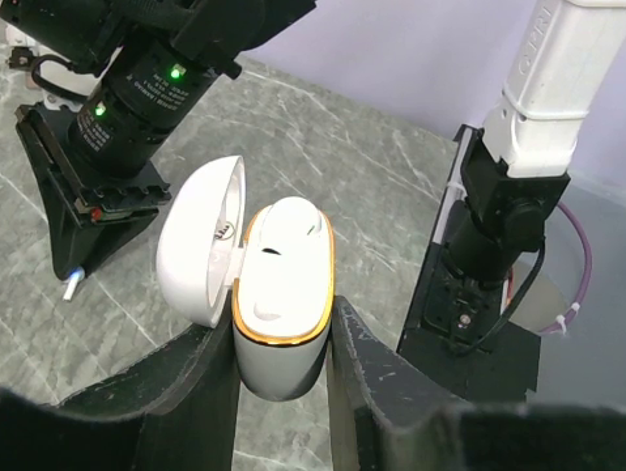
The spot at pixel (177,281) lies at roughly 104 millimetres from the camera.
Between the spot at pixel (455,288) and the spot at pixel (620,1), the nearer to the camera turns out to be the spot at pixel (620,1).
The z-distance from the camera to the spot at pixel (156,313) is 409 millimetres.
